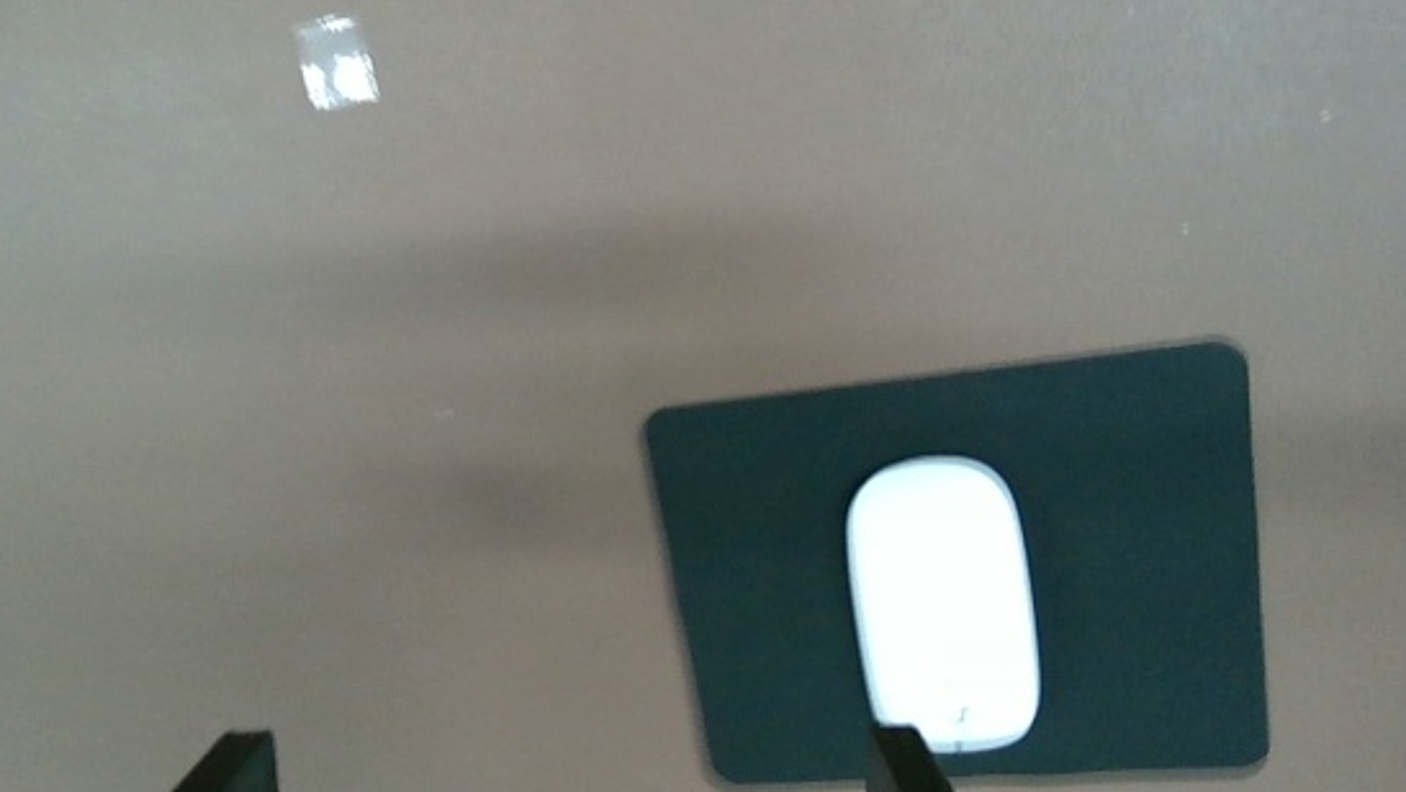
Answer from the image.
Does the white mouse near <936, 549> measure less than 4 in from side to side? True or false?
true
